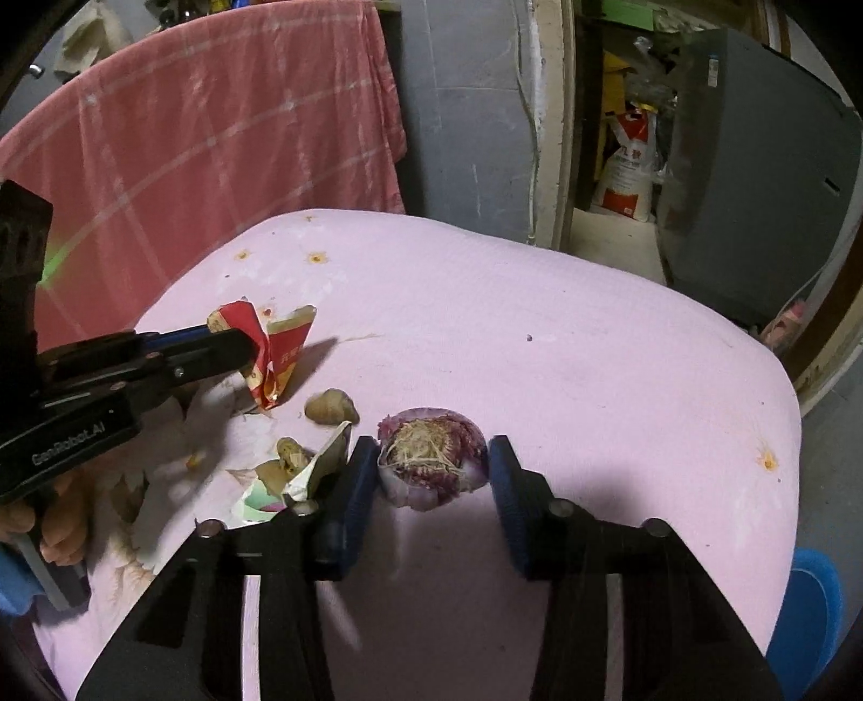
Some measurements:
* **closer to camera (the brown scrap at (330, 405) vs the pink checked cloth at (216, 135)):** The brown scrap.
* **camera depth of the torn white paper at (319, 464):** 8.9 cm.
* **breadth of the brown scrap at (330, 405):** 1.6 cm.
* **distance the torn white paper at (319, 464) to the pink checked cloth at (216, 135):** 32.8 cm.
